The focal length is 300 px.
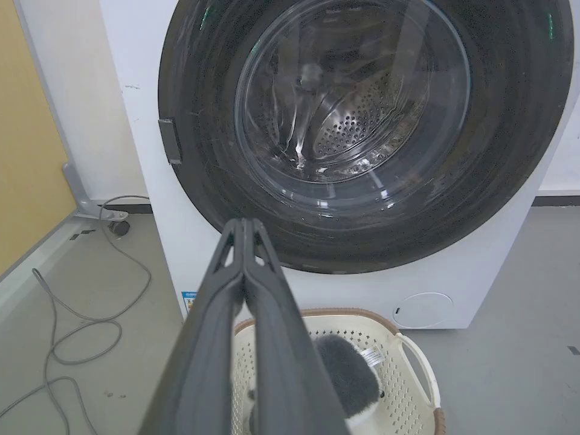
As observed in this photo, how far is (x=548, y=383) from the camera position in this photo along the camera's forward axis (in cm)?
60.2

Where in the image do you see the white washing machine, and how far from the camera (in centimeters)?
[190,241], 51.4 centimeters

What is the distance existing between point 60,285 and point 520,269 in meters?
1.304

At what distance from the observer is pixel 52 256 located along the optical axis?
0.891 metres

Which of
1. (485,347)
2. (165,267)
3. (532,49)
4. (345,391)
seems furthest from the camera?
(165,267)

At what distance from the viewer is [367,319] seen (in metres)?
0.542

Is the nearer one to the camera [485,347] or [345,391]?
[345,391]

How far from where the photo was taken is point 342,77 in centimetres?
41.5

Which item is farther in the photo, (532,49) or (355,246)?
(355,246)

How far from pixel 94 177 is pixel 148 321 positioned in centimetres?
63.8

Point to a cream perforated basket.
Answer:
(411, 356)

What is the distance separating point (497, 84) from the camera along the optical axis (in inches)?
14.50

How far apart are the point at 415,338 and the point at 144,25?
0.755 meters

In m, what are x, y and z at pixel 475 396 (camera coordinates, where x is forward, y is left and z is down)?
(0.581, -0.340, 0.330)

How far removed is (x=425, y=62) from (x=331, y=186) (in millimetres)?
214

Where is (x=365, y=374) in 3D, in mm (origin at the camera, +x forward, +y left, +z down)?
(487, -116, 248)

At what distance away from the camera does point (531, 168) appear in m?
0.408

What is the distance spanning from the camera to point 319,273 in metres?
0.513

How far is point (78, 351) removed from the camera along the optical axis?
24.62 inches
